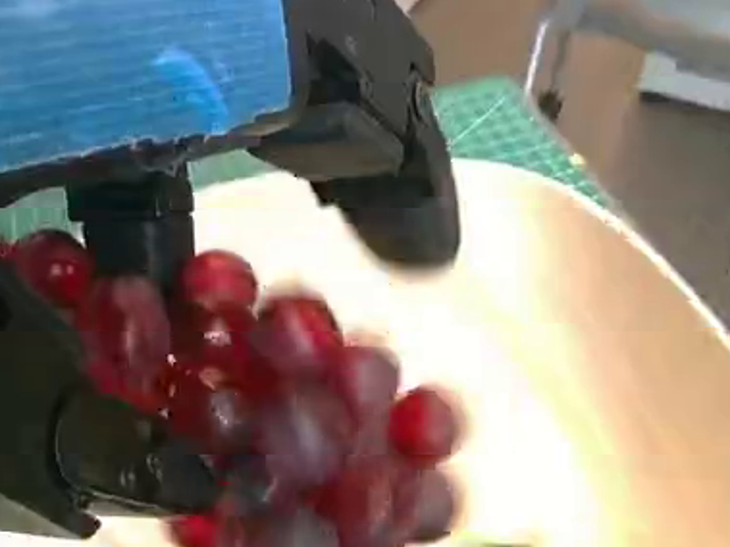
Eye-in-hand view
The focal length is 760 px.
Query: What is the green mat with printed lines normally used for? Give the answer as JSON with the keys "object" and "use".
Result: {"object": "green mat with printed lines", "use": "protecting a work surface while cutting"}
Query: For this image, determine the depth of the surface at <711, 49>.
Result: Around 96.2 cm
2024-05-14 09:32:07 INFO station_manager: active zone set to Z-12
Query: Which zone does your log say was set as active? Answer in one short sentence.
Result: The active zone was set to Z-12.
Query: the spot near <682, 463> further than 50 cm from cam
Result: Nope
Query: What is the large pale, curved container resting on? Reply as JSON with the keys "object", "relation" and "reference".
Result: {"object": "pale curved container", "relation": "on", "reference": "green mat with lines"}
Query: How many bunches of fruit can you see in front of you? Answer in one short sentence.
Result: There is one bunch of fruit.
